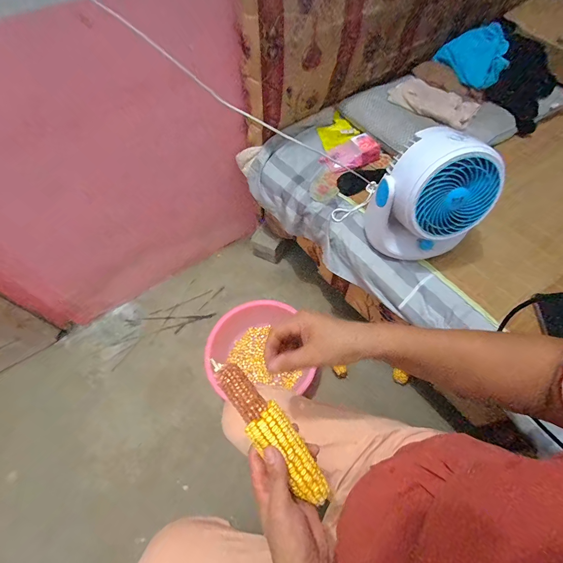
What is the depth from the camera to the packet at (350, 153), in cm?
86.2
